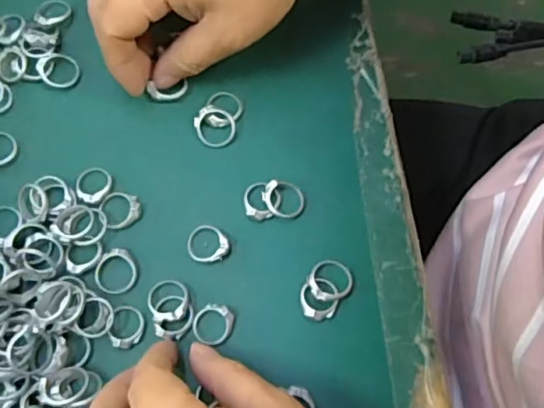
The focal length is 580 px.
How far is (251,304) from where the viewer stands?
0.944 feet

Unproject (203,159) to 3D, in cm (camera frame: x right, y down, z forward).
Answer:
(-3.7, -2.4, 31.2)

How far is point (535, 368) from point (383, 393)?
69 mm

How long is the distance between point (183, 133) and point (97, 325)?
0.109m

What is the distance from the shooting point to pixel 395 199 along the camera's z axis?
30.3 cm

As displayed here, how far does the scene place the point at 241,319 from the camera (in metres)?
0.285

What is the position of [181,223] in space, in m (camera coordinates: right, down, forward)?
(-0.047, 0.010, 0.302)

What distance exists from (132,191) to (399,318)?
0.153m

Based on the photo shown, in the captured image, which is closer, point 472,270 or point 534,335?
point 534,335

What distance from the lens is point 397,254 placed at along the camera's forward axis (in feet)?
0.967

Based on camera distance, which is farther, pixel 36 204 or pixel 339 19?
pixel 339 19

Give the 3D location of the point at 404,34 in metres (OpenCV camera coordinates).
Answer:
(0.256, -0.329, 1.126)

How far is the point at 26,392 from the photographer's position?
27.0cm

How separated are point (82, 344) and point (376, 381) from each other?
0.145 meters

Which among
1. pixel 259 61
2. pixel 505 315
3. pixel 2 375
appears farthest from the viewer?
pixel 259 61

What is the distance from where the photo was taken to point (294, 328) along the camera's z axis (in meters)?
0.284

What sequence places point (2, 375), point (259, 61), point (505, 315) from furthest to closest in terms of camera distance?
1. point (259, 61)
2. point (505, 315)
3. point (2, 375)

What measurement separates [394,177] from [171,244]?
0.399 feet

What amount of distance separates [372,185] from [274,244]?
6.1 cm

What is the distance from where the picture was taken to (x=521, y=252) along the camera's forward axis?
0.312 meters

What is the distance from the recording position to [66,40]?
1.112ft

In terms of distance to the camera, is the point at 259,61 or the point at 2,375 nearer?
the point at 2,375

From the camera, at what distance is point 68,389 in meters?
0.276
